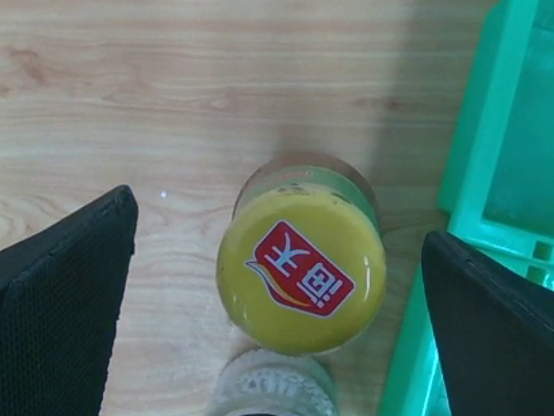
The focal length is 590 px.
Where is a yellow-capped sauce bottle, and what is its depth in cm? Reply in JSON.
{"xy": [302, 268], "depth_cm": 11.1}
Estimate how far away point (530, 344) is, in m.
0.089
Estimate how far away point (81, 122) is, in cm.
30.6
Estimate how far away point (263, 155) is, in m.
0.301
